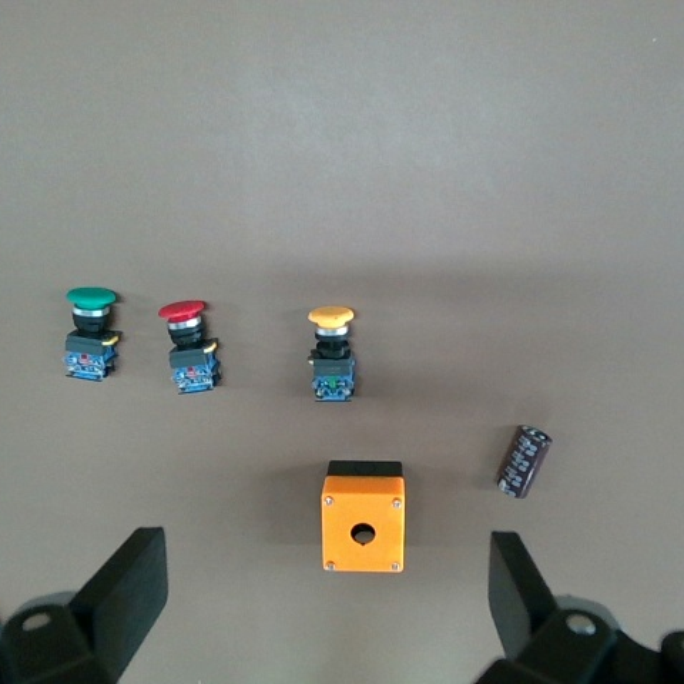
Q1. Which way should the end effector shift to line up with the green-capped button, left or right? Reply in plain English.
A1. Left.

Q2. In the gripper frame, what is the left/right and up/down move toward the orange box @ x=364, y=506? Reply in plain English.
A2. Move 0.3 inches right and 4.5 inches down.

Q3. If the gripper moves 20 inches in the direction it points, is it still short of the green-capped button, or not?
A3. no

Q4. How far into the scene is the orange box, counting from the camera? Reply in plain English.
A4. Around 18.7 inches.

